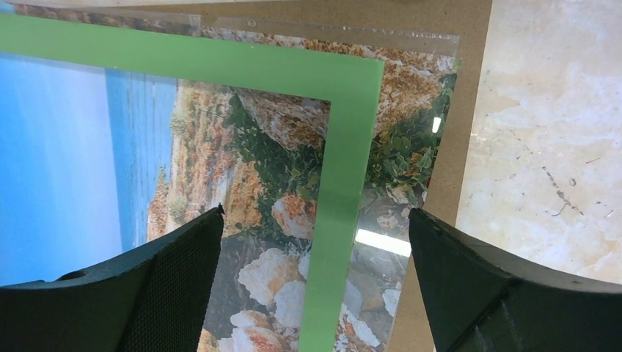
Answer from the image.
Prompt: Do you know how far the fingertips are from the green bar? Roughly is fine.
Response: ~63 millimetres

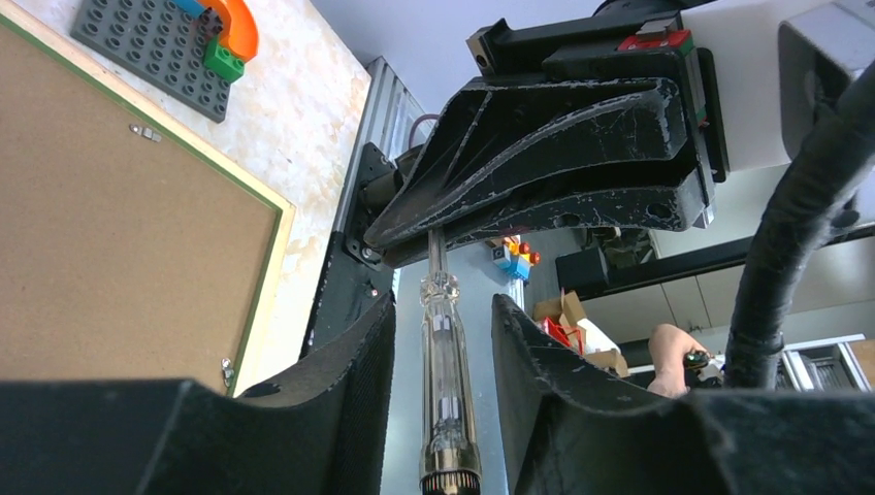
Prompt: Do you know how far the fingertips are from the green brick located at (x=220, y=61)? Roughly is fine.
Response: ~418 millimetres

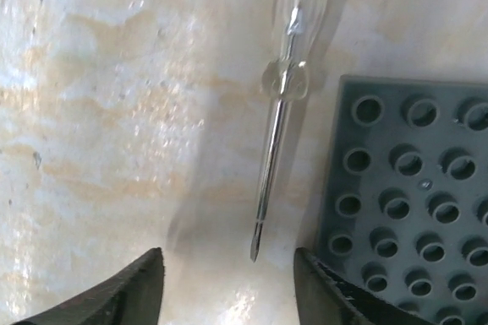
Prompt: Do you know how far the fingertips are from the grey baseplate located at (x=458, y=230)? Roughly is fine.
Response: ~86 millimetres

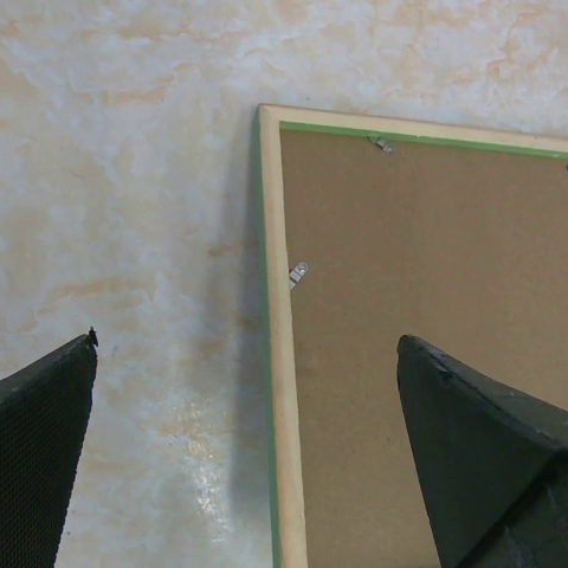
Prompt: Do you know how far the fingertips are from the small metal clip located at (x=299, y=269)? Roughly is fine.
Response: ~228 millimetres

